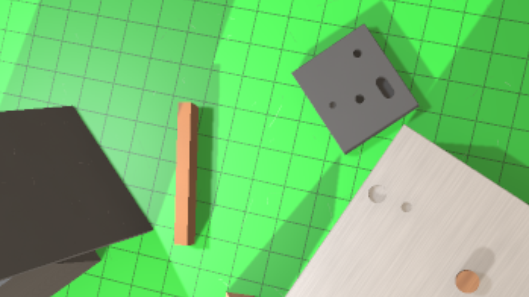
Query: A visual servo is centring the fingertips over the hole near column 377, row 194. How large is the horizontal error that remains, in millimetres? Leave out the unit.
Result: 43
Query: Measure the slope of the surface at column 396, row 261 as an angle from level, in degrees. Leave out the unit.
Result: 0
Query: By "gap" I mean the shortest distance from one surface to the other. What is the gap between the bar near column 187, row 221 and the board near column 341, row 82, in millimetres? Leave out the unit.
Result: 69
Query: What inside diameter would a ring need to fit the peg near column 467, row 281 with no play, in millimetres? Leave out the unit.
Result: 12
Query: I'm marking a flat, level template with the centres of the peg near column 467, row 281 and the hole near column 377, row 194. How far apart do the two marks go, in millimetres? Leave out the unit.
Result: 69
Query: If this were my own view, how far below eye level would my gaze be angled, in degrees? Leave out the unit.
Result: 78
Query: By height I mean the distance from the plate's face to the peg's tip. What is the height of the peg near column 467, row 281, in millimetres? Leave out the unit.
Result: 9
